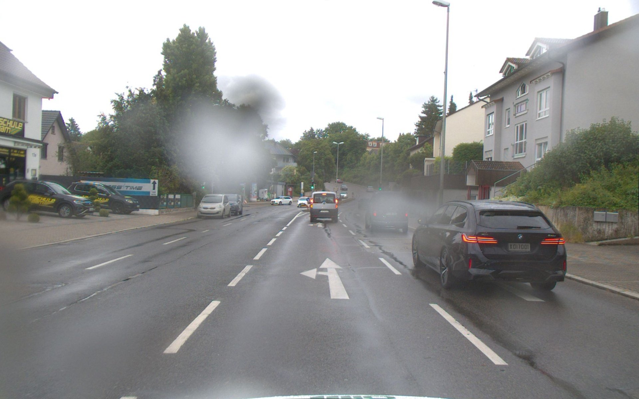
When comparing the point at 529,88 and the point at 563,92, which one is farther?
the point at 529,88

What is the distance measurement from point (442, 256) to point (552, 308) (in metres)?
1.80

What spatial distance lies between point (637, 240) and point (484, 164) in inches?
784

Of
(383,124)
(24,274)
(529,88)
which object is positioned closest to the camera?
(24,274)

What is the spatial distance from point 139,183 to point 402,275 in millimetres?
27792

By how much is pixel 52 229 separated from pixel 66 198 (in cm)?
609

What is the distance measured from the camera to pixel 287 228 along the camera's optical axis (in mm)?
26453

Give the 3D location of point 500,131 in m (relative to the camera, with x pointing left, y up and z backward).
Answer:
(-13.37, 4.72, -40.86)

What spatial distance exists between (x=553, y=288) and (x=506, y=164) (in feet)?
100

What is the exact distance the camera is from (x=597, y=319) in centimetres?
723

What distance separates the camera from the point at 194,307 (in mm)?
7393

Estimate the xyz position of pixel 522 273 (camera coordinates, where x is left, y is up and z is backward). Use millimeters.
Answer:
(-2998, -1121, -8171)

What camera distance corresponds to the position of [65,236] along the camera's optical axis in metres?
18.0

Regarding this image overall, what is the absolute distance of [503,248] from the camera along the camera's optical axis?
8.22 metres

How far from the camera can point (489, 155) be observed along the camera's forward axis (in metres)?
42.5

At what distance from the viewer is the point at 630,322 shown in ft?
23.1

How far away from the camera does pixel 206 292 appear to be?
8.64 meters

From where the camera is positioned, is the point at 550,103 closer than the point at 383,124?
Yes

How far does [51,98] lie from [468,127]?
123 ft

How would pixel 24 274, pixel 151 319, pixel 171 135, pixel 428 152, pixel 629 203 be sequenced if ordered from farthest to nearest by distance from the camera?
pixel 428 152 > pixel 171 135 > pixel 629 203 > pixel 24 274 > pixel 151 319

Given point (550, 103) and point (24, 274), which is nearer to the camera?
point (24, 274)

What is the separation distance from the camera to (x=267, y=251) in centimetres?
1540

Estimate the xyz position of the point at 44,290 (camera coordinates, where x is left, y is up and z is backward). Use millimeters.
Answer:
(4521, -1454, -8661)
